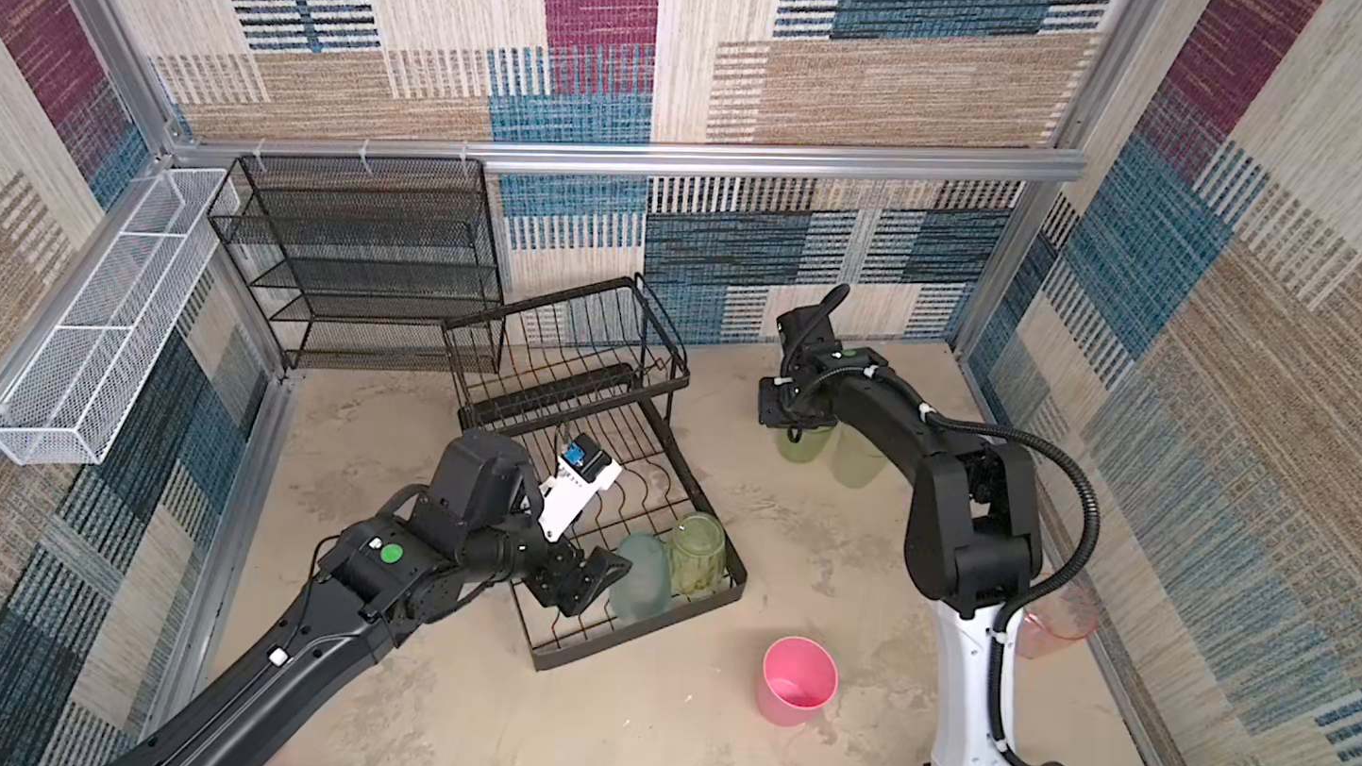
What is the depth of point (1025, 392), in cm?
111.2
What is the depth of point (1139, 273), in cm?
86.5
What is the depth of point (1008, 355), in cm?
115.4
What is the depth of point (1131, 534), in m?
0.896
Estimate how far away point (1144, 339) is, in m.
0.864
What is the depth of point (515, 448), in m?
0.578
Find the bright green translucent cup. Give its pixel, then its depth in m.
(697, 539), 0.891 m
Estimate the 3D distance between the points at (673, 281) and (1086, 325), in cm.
58.3
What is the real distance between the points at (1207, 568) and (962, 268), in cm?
56.5
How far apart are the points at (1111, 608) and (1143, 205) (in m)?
0.512
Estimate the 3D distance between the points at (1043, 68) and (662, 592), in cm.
82.0
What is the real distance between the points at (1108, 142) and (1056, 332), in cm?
25.5
